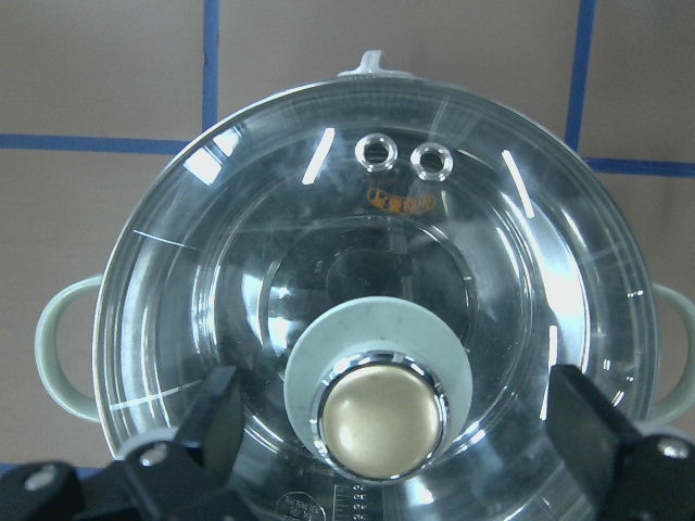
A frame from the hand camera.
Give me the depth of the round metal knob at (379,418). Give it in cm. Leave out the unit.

13

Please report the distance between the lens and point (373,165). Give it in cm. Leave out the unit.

20

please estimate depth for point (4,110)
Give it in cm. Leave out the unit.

33

